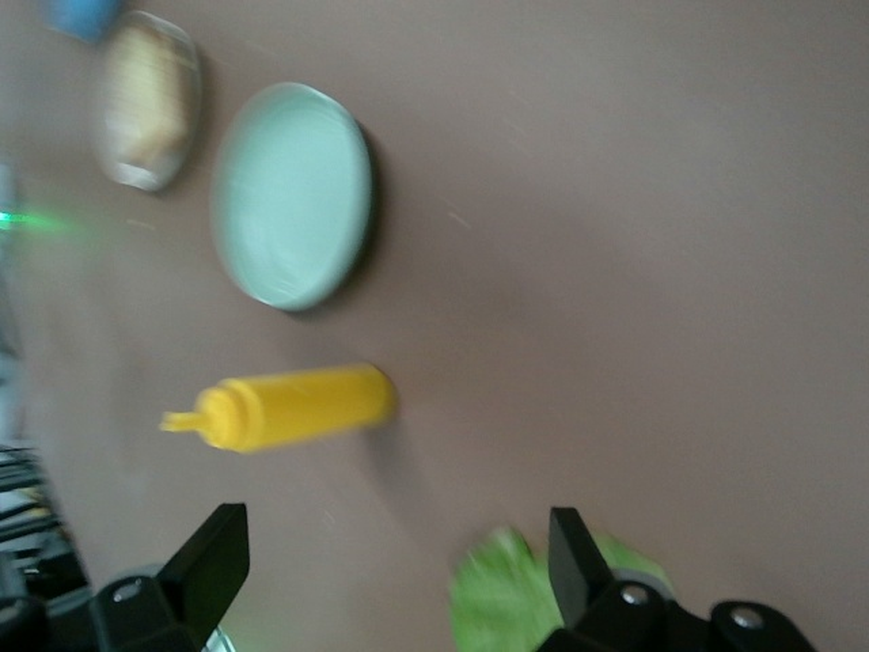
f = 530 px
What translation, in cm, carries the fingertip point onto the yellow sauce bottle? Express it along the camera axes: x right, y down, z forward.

(-11.1, -0.4, 17.1)

